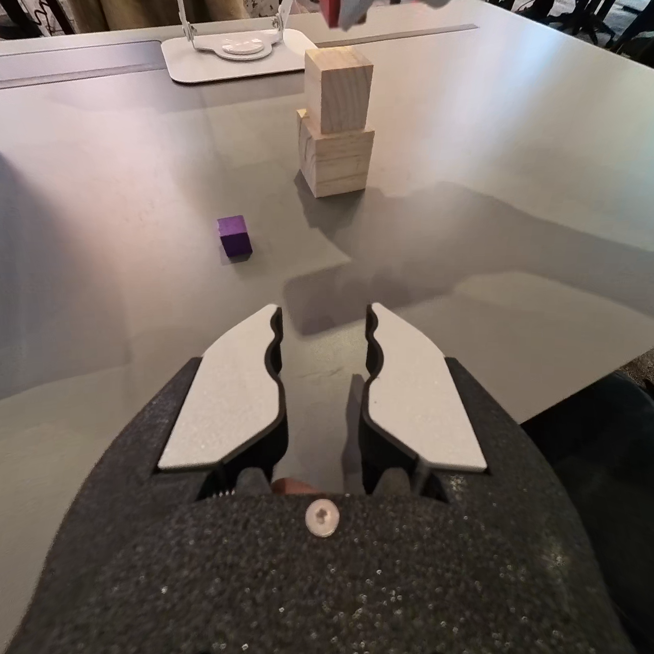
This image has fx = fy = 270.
I want to know how far the red cube seen at (x=329, y=12) is from the camera.
A) 106 mm
B) 165 mm
C) 258 mm
D) 68 mm
B) 165 mm
Guess how far the purple cube seen at (x=234, y=235) is from the lens.
A) 337 mm
B) 565 mm
C) 119 mm
D) 201 mm
D) 201 mm
How far from the purple cube seen at (x=234, y=235) is the smaller cube seen at (x=339, y=90)?
A) 126 mm
B) 229 mm
A) 126 mm
Need the closer of the point at (x=454, y=4) and the point at (x=172, y=527) to the camera.
A) the point at (x=454, y=4)
B) the point at (x=172, y=527)
B) the point at (x=172, y=527)
